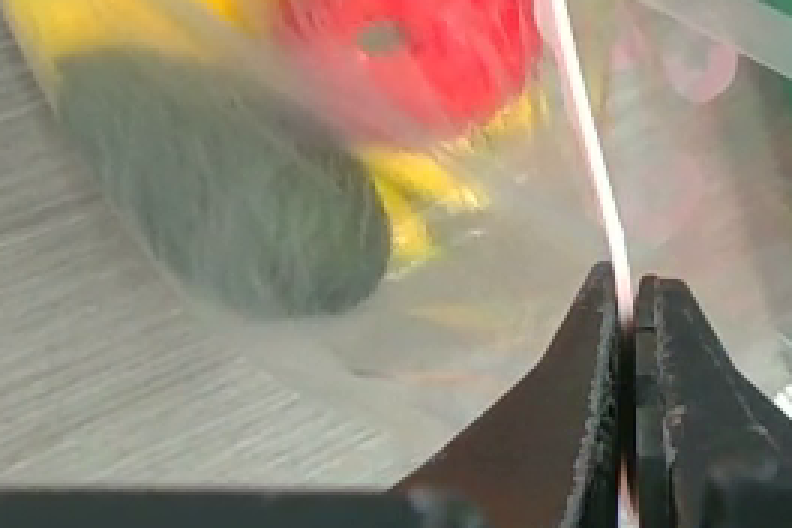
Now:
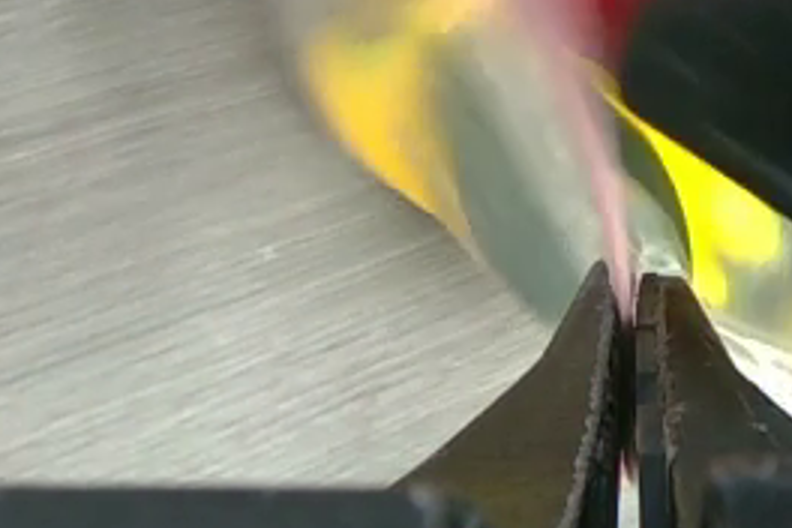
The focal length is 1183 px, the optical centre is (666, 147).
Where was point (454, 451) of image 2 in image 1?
on the gripper
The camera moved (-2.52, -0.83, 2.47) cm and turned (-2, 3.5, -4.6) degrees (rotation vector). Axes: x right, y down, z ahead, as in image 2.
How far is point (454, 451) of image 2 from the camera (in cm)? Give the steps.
In image 1: it moves with the camera, so can't triangulate
Depth by eye ≈ 8.9 cm
